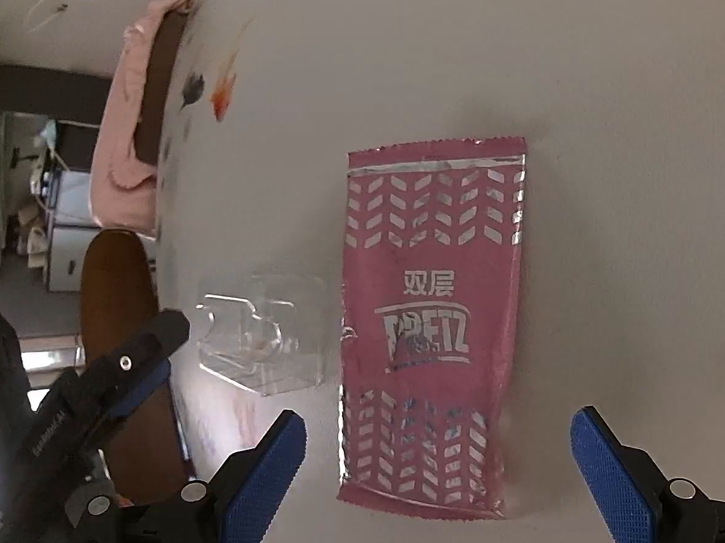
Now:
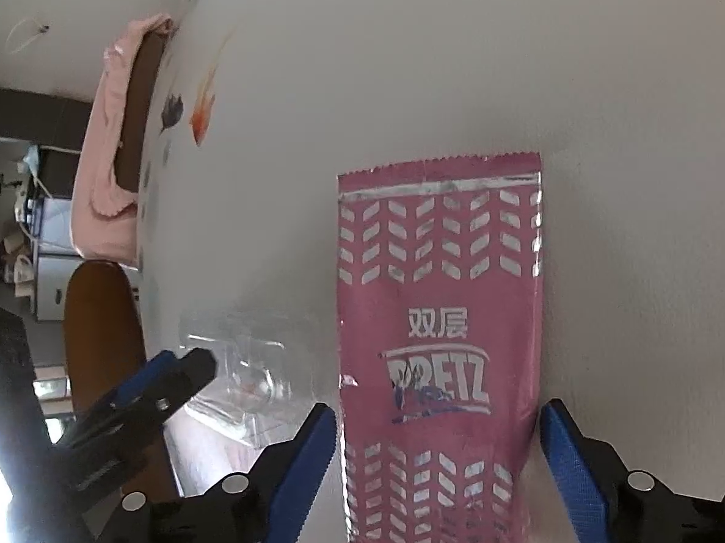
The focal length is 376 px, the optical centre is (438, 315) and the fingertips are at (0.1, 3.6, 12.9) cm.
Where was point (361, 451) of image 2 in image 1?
[356, 398]
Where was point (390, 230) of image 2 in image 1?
[391, 201]
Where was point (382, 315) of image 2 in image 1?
[381, 275]
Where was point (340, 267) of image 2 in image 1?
[347, 233]
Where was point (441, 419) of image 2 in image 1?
[427, 368]
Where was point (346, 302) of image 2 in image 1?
[351, 264]
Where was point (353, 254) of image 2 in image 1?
[359, 222]
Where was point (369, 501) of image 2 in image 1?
[361, 445]
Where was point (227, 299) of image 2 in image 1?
[243, 264]
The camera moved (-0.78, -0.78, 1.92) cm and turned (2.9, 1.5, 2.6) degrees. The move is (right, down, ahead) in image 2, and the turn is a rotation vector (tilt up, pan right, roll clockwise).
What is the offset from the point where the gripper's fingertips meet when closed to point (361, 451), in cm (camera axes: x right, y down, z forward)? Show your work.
Match in image 1: (356, 398)
Lens distortion: too large to triangulate
Depth by eye ≈ 13.7 cm
Right of the camera ≈ -3.0 cm
Down from the camera ≈ 5.3 cm
Offset = (right, down, depth) − fingertips = (-3.0, 5.3, 13.7) − (0.1, 3.6, 12.9) = (-3.1, 1.7, 0.8) cm
Between the fingers? maybe
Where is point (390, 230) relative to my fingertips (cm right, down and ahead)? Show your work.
Match in image 1: (391, 201)
Lens distortion: too large to triangulate
Depth by eye ≈ 13.5 cm
Right of the camera = (x − centre x) × depth ÷ focal length = (390 − 438) × 13.5 ÷ 376 = -1.7 cm
Down from the camera = (y − centre y) × depth ÷ focal length = (230 − 315) × 13.5 ÷ 376 = -3.1 cm
Offset = (right, down, depth) − fingertips = (-1.7, -3.1, 13.5) − (0.1, 3.6, 12.9) = (-1.8, -6.7, 0.6) cm
Between the fingers? no
